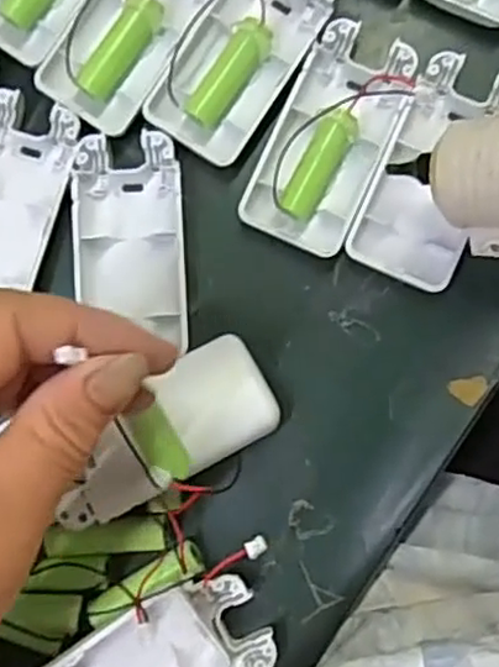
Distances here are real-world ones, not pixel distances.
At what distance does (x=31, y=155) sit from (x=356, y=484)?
20.0 cm

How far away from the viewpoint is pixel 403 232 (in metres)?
0.332

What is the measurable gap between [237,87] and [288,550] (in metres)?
0.198

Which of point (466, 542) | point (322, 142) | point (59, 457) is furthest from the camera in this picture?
point (466, 542)

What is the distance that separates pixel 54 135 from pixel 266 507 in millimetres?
182

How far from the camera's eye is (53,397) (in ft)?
0.732

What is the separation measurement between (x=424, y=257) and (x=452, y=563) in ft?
0.450

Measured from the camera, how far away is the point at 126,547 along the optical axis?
0.332m

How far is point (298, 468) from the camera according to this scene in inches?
13.39

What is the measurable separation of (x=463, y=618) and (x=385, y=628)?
3.2 centimetres

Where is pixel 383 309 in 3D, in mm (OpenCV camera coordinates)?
(57, -10, 335)

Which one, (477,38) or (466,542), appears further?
(466,542)

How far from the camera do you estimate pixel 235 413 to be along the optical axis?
1.068 ft

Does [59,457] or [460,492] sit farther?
[460,492]

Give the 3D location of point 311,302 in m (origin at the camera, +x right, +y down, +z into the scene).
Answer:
(0.027, -0.014, 0.339)

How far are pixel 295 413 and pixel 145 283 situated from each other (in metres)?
0.086

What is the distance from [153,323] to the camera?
1.131ft

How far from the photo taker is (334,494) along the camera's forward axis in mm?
335

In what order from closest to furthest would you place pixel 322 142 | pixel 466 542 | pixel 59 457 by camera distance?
pixel 59 457, pixel 322 142, pixel 466 542

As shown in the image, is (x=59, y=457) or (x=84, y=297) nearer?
(x=59, y=457)

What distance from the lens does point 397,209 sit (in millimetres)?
335

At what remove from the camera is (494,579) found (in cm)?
34.0

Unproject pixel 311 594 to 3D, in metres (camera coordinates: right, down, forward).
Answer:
(0.027, 0.110, 0.337)
